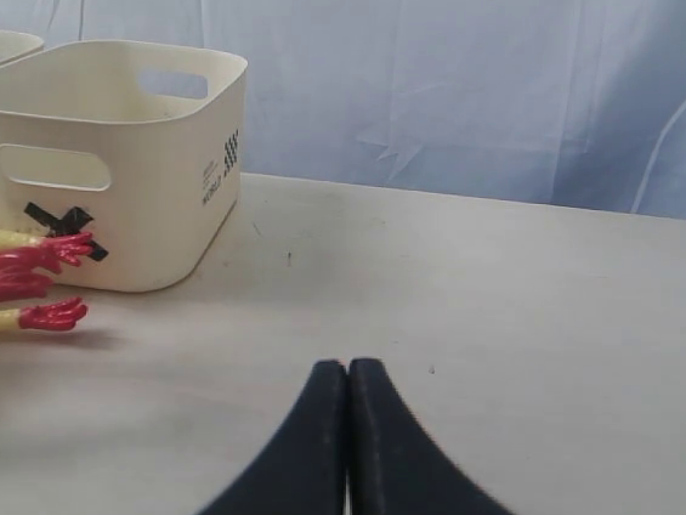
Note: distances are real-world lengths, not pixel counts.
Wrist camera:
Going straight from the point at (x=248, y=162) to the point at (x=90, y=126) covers 45 cm.
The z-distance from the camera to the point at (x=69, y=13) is 80 cm.
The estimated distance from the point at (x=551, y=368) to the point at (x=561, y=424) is 6 cm.
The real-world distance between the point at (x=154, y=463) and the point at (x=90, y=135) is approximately 21 cm.
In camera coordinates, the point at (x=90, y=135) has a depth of 40 cm.
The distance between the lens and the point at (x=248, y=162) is 85 cm.
